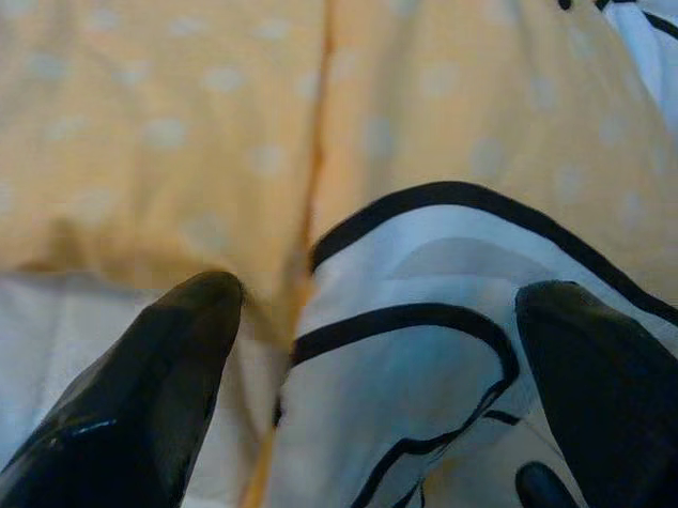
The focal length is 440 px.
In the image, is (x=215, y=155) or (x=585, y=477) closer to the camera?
(x=585, y=477)

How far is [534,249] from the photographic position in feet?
0.349

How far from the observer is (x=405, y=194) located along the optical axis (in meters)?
0.100

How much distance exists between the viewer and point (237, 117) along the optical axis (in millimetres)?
104

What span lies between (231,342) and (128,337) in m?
0.031

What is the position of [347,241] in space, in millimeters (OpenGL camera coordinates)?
(2, 3, -100)

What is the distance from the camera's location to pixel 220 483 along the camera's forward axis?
0.430 feet

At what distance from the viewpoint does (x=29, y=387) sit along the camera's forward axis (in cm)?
13.1

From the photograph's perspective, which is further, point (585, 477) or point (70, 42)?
point (70, 42)

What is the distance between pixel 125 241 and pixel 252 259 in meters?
0.029

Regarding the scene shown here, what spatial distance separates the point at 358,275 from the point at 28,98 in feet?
0.298

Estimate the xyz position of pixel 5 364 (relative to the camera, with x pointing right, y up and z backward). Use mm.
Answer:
(-99, -33, -129)

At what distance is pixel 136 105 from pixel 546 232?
0.105 metres

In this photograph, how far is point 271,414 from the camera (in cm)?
12.3

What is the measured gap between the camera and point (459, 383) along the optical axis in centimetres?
11.0

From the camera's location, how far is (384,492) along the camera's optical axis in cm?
11.8

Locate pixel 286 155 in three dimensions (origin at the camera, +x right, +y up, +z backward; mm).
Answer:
(-13, 23, -103)

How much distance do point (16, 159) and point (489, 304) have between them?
0.383 feet

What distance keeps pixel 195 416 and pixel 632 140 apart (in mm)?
137

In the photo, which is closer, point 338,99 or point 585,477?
point 585,477

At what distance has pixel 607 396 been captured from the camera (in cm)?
6.9
